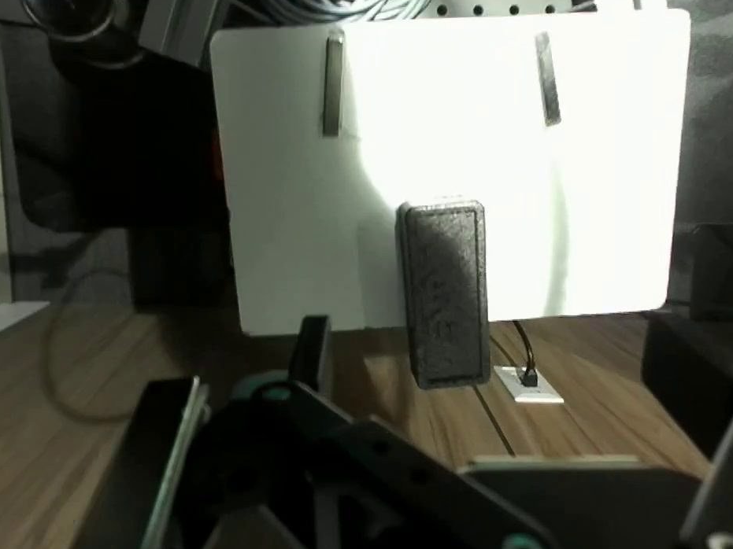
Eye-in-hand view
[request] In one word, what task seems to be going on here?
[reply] Erasing
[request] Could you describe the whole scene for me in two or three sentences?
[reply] A white board with rounded corners and two short dark strips near its top sits above a wooden surface, with a dark rectangular block in front of its lower edge. Dark mechanical parts fill the bottom of the view, and a small white plate with a black cable lies on the wood. Coiled cables and a perforated white surface are partly visible at the top.
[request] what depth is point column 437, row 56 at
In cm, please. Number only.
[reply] 35.7
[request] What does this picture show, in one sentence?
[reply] It shows a dark rectangular block in front of a brightly lit white board, seen from above dark mechanical parts over a wooden surface.
